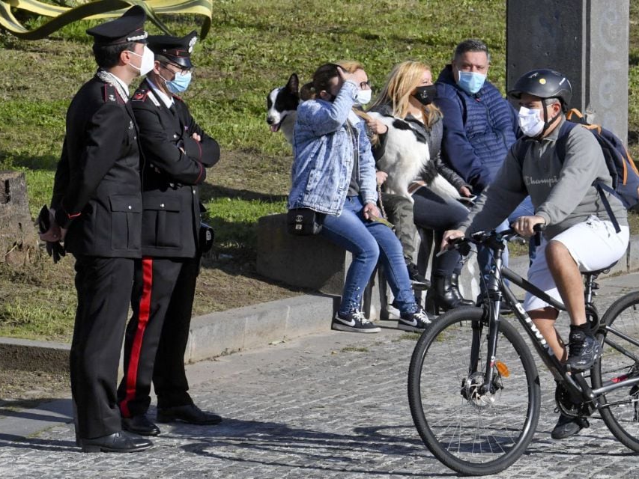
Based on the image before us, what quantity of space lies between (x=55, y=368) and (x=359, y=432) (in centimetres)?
265

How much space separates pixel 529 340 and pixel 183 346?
418cm

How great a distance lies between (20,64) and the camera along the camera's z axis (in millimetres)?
32585

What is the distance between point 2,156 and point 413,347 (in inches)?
339

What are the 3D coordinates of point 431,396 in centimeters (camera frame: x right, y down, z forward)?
(45, 63, 1052)

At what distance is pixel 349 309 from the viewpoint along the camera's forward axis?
1709 centimetres

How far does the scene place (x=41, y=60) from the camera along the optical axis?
109ft

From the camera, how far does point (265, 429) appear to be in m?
12.3

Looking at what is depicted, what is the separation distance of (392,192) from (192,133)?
5277mm

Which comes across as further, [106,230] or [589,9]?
[589,9]

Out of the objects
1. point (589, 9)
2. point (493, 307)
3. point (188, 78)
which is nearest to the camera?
point (493, 307)

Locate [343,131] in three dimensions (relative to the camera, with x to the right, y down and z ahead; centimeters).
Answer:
(15, -69, 1664)

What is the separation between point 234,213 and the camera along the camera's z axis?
2105cm

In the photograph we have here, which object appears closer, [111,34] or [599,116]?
[111,34]

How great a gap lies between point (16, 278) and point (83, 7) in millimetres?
8326

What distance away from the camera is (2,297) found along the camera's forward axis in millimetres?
16526

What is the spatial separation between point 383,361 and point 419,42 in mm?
22582

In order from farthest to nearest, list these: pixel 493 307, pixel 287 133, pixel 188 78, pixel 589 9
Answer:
pixel 589 9 → pixel 287 133 → pixel 188 78 → pixel 493 307

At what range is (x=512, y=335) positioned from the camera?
10611 mm

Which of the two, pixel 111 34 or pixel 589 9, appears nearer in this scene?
pixel 111 34

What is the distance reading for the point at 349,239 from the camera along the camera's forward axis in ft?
55.4

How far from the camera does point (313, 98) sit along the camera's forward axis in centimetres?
1673

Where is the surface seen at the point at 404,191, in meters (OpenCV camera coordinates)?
(0.57, -0.32, 17.58)
